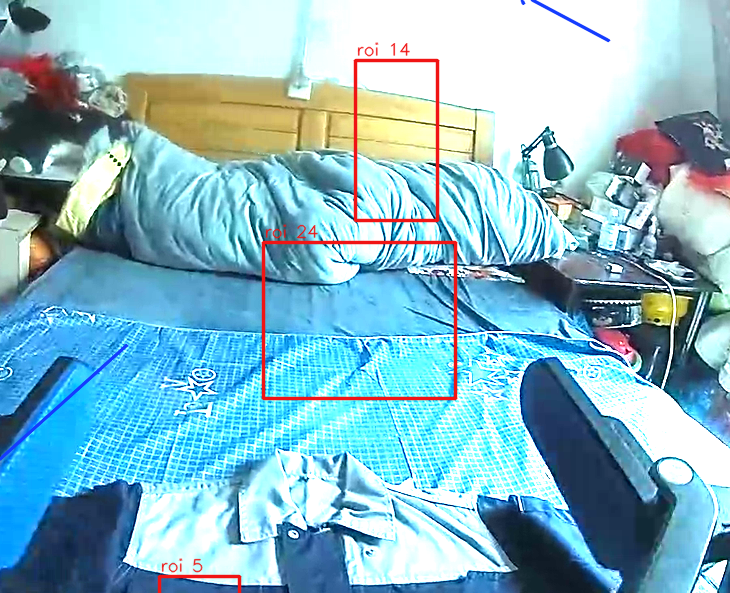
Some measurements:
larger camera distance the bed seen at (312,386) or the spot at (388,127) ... The spot at (388,127).
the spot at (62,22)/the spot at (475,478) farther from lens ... The spot at (62,22).
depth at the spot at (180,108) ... 1.76 m.
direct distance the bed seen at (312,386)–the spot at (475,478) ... 0.32 m.
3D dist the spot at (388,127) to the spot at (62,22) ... 1.49 m.
